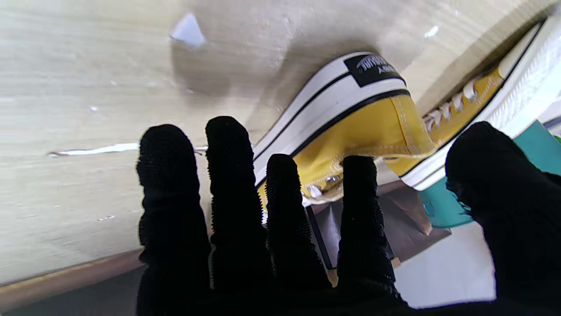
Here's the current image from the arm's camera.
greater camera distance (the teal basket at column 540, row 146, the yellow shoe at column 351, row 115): The teal basket.
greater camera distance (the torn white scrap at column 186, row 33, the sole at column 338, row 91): The sole.
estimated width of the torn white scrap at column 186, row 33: 1.1 cm.
